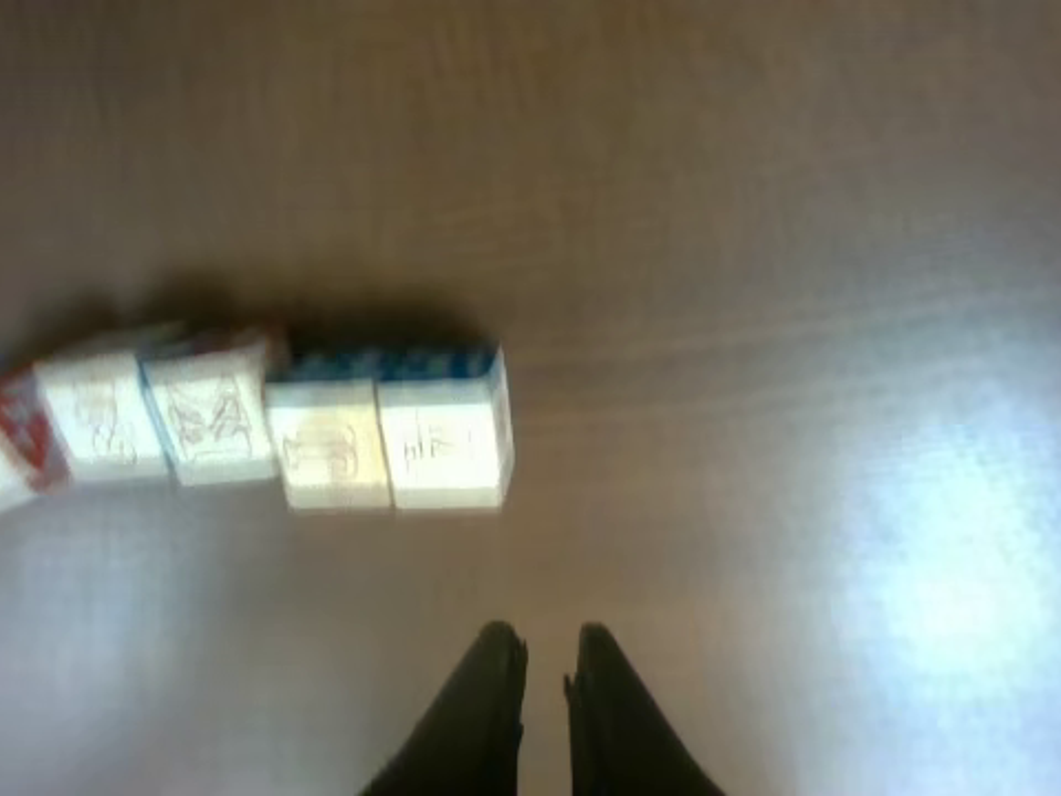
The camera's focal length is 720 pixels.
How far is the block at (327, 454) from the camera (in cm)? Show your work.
Physical size ≈ 4.1 cm
Edges: (320, 356), (332, 508)
Apparent size = √((332 - 320)² + (508 - 356)²) = 152 px
Depth = focal length × physical size / apparent size = 720 × 4.1 / 152 = 19.4 cm
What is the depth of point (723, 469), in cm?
21.0
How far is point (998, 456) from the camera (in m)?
0.20
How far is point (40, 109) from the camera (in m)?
0.19
